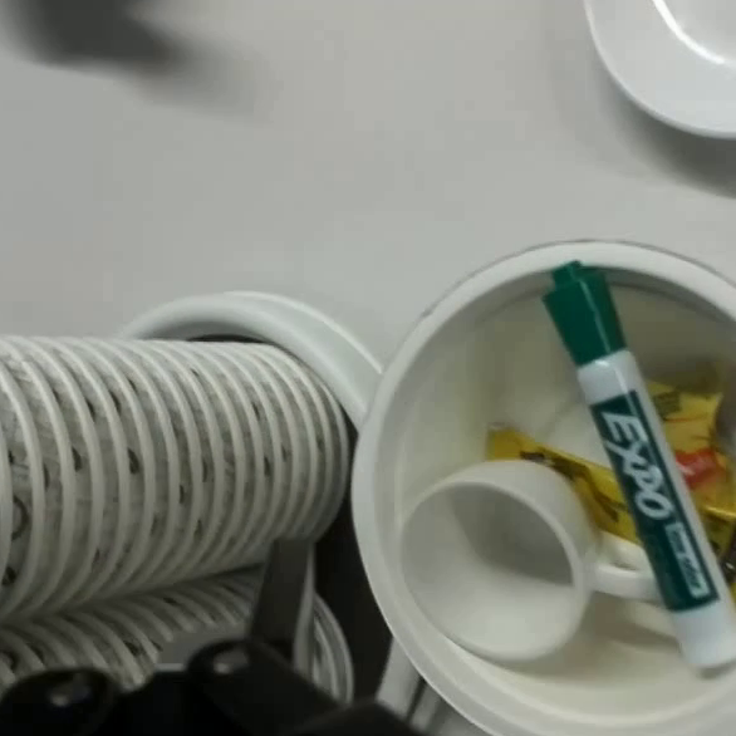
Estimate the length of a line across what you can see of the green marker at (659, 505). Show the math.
Physical size ~ 11.9 cm
Edge pixels: (564, 267), (723, 664)
Apparent size = sqrt((723 - 564)**2 + (664 - 267)**2) = 428 px
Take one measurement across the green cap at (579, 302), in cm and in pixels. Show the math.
Physical size ~ 2.9 cm
Edge pixels: (564, 265), (601, 357)
Apparent size = sqrt((601 - 564)**2 + (357 - 265)**2) = 99 px
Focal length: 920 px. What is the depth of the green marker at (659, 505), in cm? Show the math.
Depth = focal length * physical size / apparent size = 920 * 11.9 / 428 = 25.6 cm
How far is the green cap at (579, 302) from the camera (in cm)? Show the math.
Depth = focal length * physical size / apparent size = 920 * 2.9 / 99 = 26.9 cm
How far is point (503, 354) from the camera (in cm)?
31.2
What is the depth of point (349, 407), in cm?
33.6
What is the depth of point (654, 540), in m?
0.259
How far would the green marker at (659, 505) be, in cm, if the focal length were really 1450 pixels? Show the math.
Depth = focal length * physical size / apparent size = 1450 * 11.9 / 428 = 40.3 cm
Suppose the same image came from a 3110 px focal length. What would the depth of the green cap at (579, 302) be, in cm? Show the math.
Depth = focal length * physical size / apparent size = 3110 * 2.9 / 99 = 91.1 cm
